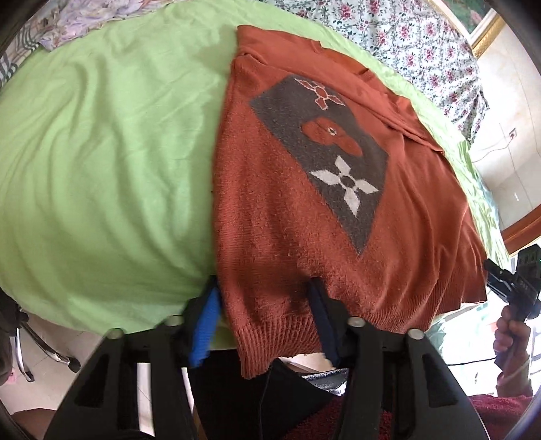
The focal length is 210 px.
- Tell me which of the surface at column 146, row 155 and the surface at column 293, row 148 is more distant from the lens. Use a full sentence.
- From the camera's viewpoint, the farther of the surface at column 146, row 155 and the surface at column 293, row 148 is the surface at column 293, row 148.
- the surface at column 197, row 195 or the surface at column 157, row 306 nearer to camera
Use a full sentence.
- Depth-wise, of the surface at column 197, row 195 and the surface at column 157, row 306, the nearer is the surface at column 157, row 306.
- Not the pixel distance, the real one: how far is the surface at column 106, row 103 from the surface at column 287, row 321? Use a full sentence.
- The surface at column 106, row 103 and the surface at column 287, row 321 are 8 inches apart.
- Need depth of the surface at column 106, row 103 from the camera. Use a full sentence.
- From the lens, the surface at column 106, row 103 is about 4 inches away.
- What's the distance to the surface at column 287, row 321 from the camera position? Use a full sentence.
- The range from the camera to the surface at column 287, row 321 is 4 inches.
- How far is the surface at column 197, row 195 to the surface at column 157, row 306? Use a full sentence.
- The straight-line distance between the surface at column 197, row 195 and the surface at column 157, row 306 is 3 inches.
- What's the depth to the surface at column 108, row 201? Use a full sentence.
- The distance between the lens and the surface at column 108, row 201 is 4 inches.
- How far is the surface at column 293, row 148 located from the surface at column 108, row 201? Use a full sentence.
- The actual distance between the surface at column 293, row 148 and the surface at column 108, row 201 is close to 5 inches.
